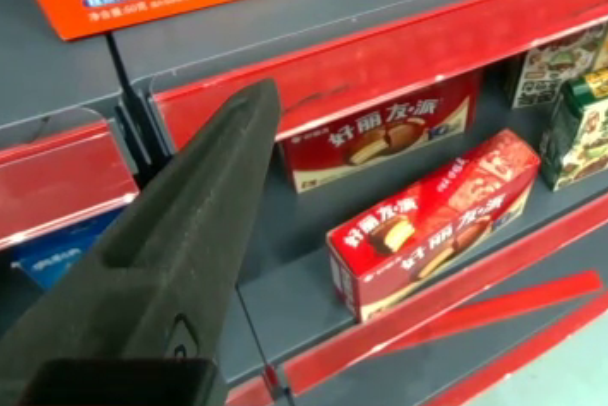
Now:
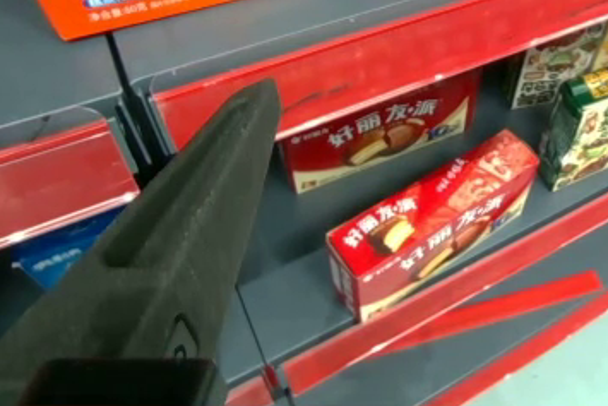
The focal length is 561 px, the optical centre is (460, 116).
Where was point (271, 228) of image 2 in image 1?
[271, 228]
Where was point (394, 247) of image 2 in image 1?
[395, 247]
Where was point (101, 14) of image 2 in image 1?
[101, 14]
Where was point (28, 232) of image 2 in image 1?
[28, 232]
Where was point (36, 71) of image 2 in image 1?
[36, 71]
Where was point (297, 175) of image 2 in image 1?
[297, 175]
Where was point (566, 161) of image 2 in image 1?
[566, 161]
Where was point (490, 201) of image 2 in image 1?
[491, 201]
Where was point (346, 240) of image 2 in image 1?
[347, 240]
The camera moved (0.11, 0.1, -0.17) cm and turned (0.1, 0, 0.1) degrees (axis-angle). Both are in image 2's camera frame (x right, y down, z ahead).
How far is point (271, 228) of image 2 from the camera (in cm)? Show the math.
Same point in image 1: (271, 228)
Lens distortion: small
Without the rotation = (271, 228) rotated by (-0.1, 0, -0.1) degrees = (271, 229)
Parallax in y = 229 − 228 = 1 px, too small to triangulate
Estimated depth ≈ 65.3 cm
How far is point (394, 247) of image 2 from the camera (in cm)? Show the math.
Same point in image 1: (395, 247)
Lens distortion: small
Without the rotation = (395, 247) rotated by (-0.1, 0, -0.1) degrees = (395, 248)
Parallax in x = 395 − 394 = 1 px, too small to triangulate
Estimated depth ≈ 53.3 cm
